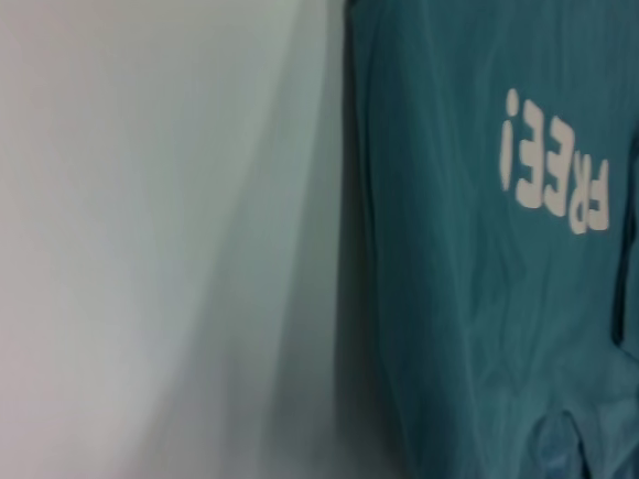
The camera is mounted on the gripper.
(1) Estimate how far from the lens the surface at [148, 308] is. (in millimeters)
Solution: approximately 159 millimeters
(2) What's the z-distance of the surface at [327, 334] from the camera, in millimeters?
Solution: approximately 213 millimeters
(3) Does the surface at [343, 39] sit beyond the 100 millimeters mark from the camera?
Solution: yes
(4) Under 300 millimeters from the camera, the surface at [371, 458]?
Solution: yes
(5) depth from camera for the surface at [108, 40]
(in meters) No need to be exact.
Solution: approximately 0.15 meters
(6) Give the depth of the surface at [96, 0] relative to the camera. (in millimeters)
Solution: approximately 149 millimeters
